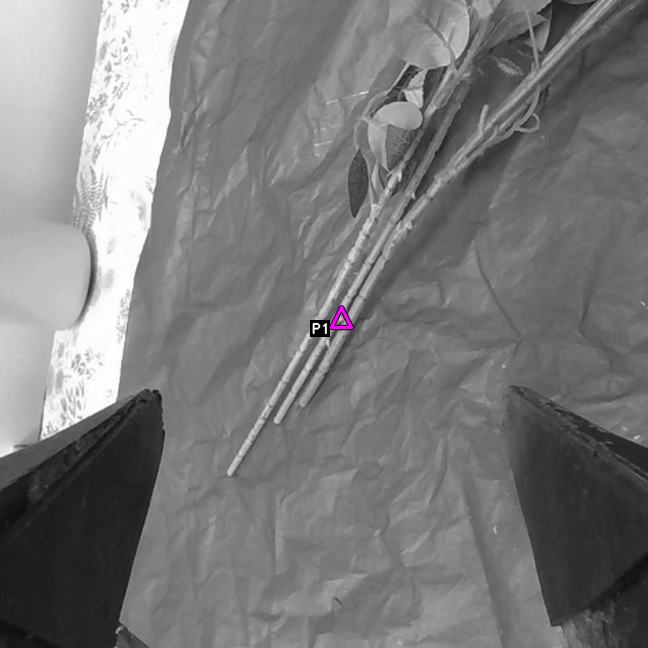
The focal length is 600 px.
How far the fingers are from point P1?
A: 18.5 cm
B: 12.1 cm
A
